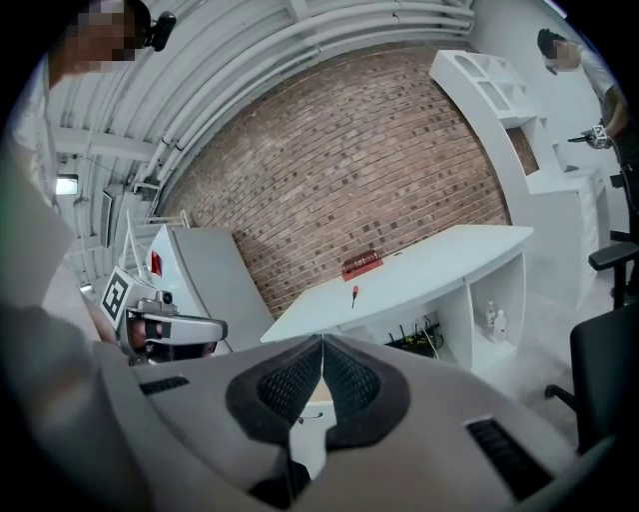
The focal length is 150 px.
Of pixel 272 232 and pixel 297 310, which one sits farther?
pixel 272 232

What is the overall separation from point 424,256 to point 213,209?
5.740 feet

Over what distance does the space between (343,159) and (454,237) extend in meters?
0.86

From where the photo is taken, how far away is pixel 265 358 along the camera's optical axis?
72 mm

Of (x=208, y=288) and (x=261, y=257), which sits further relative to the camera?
(x=261, y=257)

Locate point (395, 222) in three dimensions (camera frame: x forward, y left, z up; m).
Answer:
(0.954, -0.503, 0.252)

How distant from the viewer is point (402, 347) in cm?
100.2

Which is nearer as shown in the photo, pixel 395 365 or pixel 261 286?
pixel 395 365

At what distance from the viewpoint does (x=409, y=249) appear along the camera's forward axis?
34.13 inches

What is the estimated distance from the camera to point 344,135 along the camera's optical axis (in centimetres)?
90.8

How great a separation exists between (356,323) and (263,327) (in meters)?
0.90

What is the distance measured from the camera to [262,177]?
1095 mm

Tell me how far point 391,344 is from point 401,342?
8.1 cm

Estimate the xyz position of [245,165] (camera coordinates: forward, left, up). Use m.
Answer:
(1.107, 0.671, 0.819)

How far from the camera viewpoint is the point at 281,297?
49.36 inches

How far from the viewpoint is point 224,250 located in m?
1.04

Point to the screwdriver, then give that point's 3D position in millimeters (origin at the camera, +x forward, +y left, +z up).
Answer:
(354,295), at (625, -140, -153)

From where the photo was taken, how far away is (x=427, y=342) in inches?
35.70
